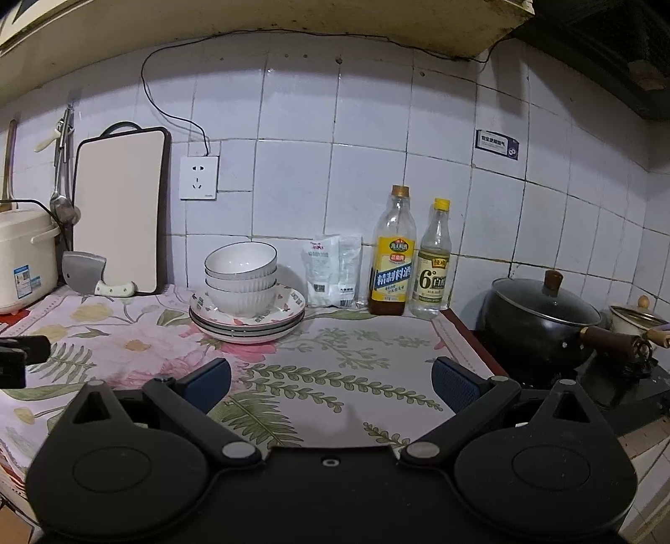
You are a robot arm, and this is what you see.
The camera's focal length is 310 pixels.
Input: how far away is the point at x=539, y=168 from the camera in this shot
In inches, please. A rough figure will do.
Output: 23 inches
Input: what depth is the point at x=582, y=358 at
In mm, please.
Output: 397 millimetres
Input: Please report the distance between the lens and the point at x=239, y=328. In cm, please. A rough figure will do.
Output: 44 centimetres
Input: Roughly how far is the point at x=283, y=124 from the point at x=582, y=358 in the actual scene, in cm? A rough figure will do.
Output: 71 centimetres
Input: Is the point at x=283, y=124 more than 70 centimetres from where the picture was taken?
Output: no
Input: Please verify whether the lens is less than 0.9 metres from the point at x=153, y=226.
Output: yes
